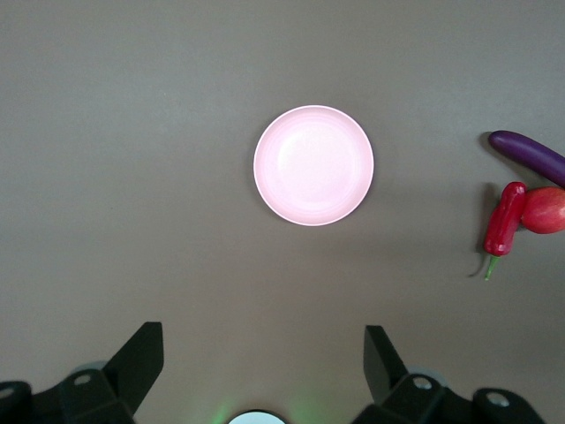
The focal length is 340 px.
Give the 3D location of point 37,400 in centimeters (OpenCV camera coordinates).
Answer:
(-7.4, 5.5, 10.1)

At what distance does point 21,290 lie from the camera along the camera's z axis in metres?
0.645

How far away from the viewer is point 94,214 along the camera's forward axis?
0.613m

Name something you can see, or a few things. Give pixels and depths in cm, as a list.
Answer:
- chili (503, 222): 57.1 cm
- eggplant (530, 154): 54.1 cm
- pink plate (313, 165): 58.5 cm
- red fruit (546, 211): 54.0 cm

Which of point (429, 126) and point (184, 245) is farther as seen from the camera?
point (184, 245)

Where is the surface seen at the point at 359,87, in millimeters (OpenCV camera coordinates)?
(123, -211, 563)

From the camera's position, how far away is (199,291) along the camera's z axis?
641 millimetres

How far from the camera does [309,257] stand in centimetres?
62.4

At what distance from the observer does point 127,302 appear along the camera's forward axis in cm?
64.8

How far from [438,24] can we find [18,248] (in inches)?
32.68

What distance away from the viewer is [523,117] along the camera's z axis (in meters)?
0.571

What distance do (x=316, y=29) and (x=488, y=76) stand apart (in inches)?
11.53

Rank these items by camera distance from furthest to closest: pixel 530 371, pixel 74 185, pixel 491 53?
pixel 530 371, pixel 74 185, pixel 491 53

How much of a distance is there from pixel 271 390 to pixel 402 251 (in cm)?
37.9

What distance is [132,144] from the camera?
23.11 inches

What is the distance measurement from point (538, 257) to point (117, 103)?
0.794 m

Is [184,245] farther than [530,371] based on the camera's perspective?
No

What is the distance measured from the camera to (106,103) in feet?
1.881
